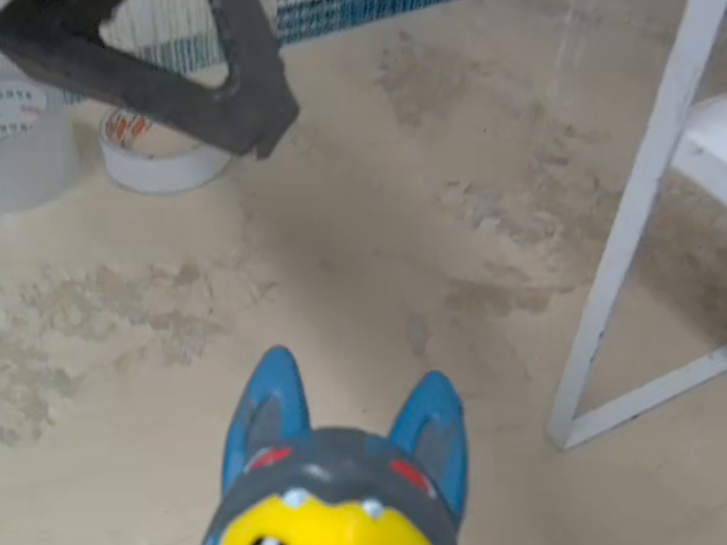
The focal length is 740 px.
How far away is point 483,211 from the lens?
489 millimetres

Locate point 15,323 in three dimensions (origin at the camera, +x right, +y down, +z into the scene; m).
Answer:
(-0.197, 0.027, 0.404)

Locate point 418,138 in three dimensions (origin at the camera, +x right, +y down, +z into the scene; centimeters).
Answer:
(3.8, -8.9, 54.7)

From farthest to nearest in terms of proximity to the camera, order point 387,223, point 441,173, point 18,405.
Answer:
point 441,173 > point 387,223 > point 18,405

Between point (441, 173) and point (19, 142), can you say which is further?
point (441, 173)

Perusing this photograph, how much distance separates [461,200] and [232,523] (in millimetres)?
421

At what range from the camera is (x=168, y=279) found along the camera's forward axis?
1.420 feet

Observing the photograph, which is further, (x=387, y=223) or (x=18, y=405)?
(x=387, y=223)

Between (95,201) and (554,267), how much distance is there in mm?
296

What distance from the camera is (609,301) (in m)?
0.292

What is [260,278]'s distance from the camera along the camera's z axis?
0.437 metres

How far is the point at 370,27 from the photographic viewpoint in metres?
0.669

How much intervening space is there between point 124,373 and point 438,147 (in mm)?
274

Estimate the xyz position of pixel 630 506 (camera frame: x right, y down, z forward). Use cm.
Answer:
(11.9, 9.9, 33.7)

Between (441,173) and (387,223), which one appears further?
(441,173)

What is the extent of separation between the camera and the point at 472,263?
45.2 cm

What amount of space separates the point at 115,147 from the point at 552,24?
40.0 centimetres

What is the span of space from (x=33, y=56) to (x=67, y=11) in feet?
0.042

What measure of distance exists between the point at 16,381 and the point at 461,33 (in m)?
0.467

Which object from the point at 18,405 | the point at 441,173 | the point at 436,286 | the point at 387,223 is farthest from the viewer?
the point at 441,173

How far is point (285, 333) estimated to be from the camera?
0.407m

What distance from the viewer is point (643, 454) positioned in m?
0.357

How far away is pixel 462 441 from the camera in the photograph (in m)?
0.111
